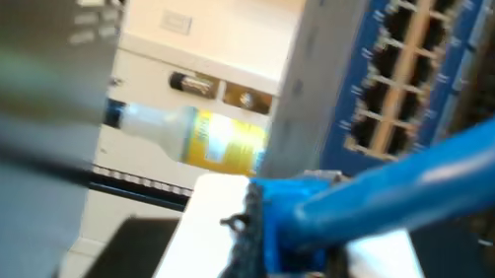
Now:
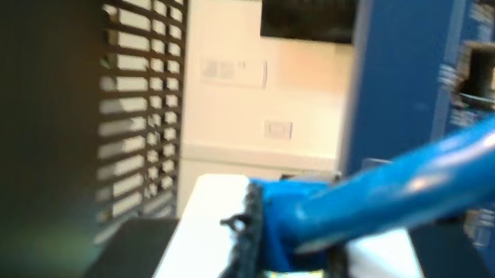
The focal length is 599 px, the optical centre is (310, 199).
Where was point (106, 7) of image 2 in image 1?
out of view
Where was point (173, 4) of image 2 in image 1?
out of view
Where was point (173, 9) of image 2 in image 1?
out of view
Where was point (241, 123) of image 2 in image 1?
[138, 9]
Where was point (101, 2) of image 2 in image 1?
out of view
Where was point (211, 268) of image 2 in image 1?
on the gripper
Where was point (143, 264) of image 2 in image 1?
on the gripper
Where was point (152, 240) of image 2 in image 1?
on the gripper
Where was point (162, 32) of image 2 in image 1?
out of view
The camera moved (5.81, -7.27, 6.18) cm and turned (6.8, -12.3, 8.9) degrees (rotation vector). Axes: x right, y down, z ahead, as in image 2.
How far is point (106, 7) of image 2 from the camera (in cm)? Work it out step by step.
Match in image 1: out of view, so can't triangulate
Depth by eye ≈ 37.6 cm
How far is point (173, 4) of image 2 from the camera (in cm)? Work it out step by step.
Match in image 1: out of view, so can't triangulate
Depth by eye ≈ 52.2 cm
